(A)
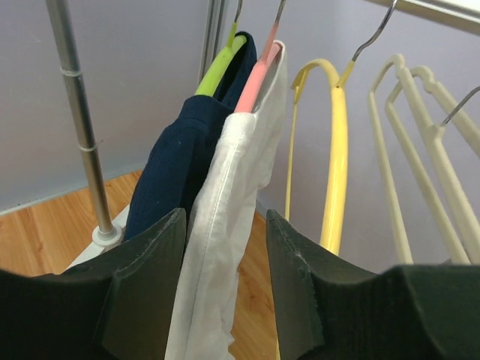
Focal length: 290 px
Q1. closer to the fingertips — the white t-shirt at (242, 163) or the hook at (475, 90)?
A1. The white t-shirt

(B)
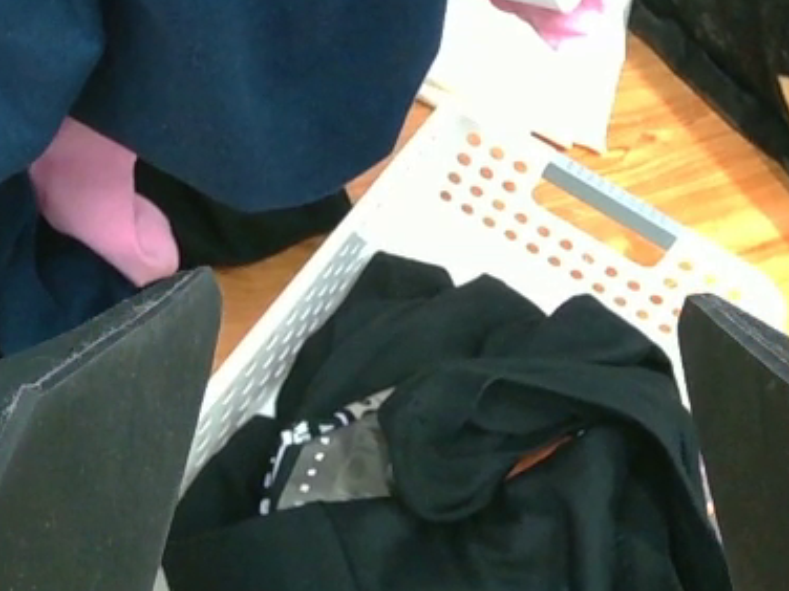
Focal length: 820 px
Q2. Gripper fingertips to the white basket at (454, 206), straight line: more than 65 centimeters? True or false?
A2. False

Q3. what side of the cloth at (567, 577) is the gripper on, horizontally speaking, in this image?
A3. Left

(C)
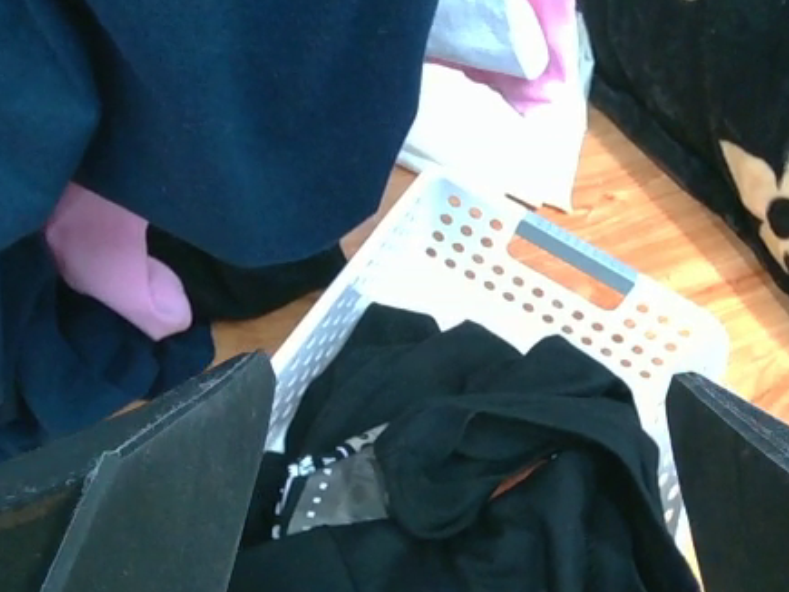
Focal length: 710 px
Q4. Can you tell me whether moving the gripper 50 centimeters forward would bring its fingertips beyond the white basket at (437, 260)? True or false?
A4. True

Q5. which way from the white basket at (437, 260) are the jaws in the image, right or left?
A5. Right

